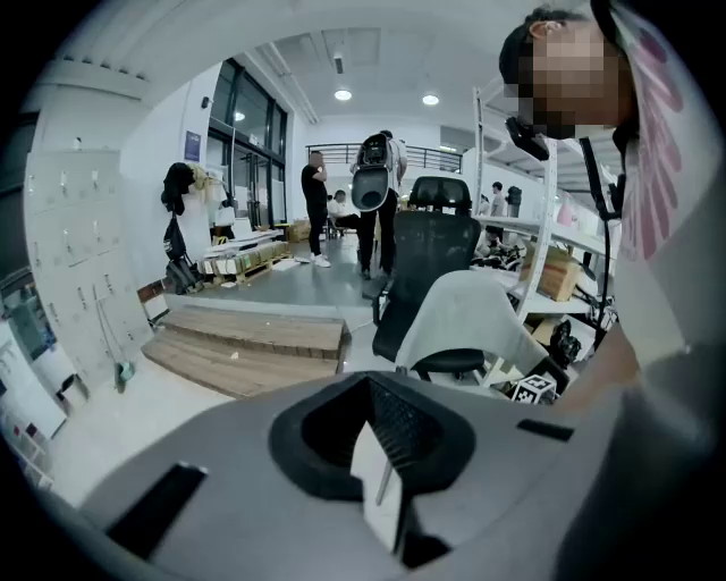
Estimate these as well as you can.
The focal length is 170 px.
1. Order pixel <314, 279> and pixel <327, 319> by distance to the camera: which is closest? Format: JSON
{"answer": "pixel <327, 319>"}
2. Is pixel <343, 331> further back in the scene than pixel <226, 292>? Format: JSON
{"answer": false}
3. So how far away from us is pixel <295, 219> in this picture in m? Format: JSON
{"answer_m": 5.30}
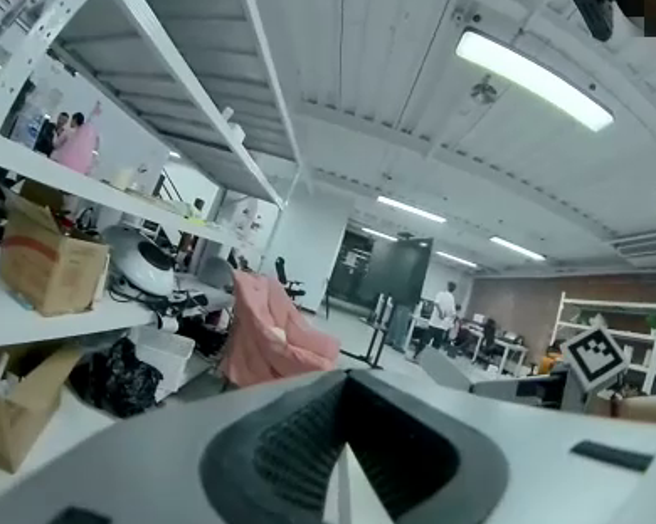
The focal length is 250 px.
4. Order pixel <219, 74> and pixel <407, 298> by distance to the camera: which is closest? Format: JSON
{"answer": "pixel <219, 74>"}
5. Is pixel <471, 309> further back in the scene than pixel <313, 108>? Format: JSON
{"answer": true}
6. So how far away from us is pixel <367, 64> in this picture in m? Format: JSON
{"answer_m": 1.91}
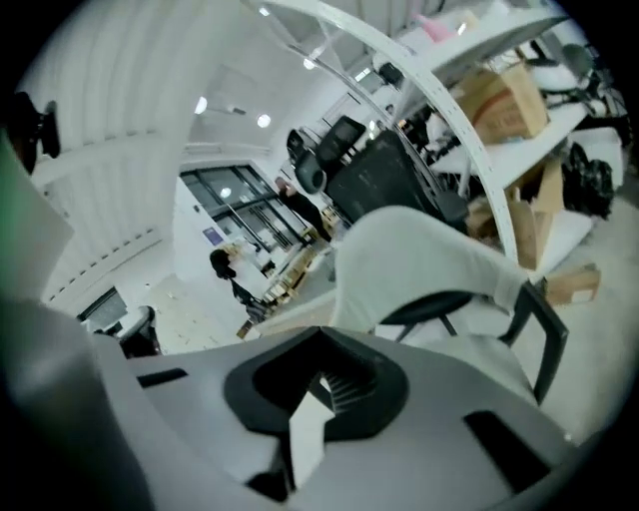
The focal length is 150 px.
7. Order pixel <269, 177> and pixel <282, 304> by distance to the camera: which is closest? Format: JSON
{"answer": "pixel <282, 304>"}
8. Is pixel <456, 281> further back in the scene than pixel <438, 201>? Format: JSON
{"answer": false}
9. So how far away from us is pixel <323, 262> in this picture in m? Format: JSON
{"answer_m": 2.42}
